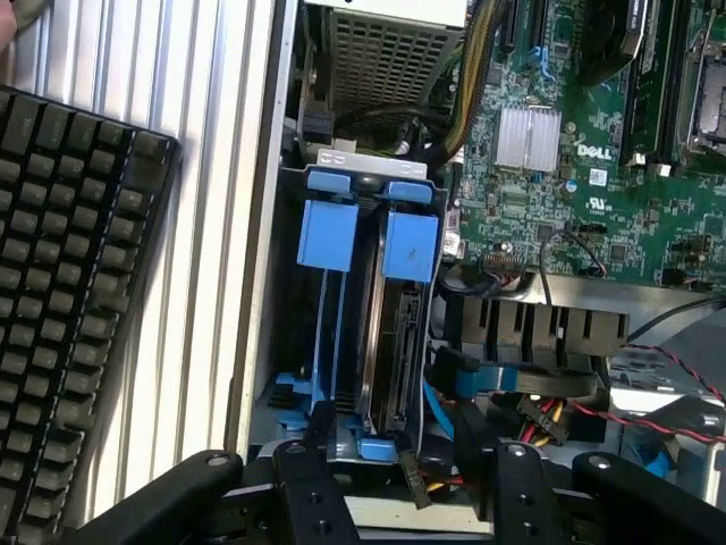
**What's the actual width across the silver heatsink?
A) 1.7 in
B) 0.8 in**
A

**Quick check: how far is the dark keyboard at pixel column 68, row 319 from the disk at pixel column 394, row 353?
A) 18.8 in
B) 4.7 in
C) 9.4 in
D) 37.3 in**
C

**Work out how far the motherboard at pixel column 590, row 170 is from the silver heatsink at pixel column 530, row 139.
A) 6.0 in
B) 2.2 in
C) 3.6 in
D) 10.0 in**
B

